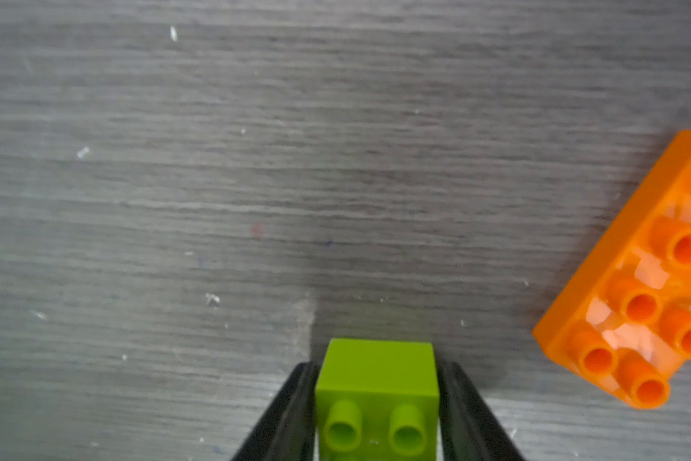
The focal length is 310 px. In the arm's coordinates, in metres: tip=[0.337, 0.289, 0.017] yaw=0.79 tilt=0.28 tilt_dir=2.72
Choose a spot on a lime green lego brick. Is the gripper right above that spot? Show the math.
Lime green lego brick: pixel (377, 382)
Spot straight below the gripper: (390, 377)
Gap right in the image ≈ -0.003 m
Gap up in the image ≈ 0.008 m
Image right, in the arm's axes = (cos(yaw), sin(yaw)) = (cos(0.79), sin(0.79)) = (0.704, 0.710)
Image up, in the arm's axes = (-sin(yaw), cos(yaw)) = (-0.710, 0.704)
Move = gap right × image right + gap up × image up = -0.003 × (0.704, 0.710) + 0.008 × (-0.710, 0.704) = (-0.008, 0.004) m
New position = tip + move = (0.337, 0.289) + (-0.008, 0.004) = (0.329, 0.293) m
Distance to move = √((-0.008)² + 0.004²) = 0.009 m
Lined up (within 0.02 m)? 0.009 < 0.02, so yes
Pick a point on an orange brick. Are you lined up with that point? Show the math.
Orange brick: pixel (680, 270)
Spot straight below the gripper: (390, 377)
Gap right in the image ≈ 0.071 m
Gap up in the image ≈ 0.038 m
Image right, in the arm's axes = (cos(yaw), sin(yaw)) = (cos(0.79), sin(0.79)) = (0.704, 0.710)
Image up, in the arm's axes = (-sin(yaw), cos(yaw)) = (-0.710, 0.704)
Move = gap right × image right + gap up × image up = 0.071 × (0.704, 0.710) + 0.038 × (-0.710, 0.704) = (0.023, 0.077) m
New position = tip + move = (0.337, 0.289) + (0.023, 0.077) = (0.360, 0.366) m
Distance to move = √(0.023² + 0.077²) = 0.080 m
Lined up (within 0.02 m)? 0.080 ≥ 0.02, so no
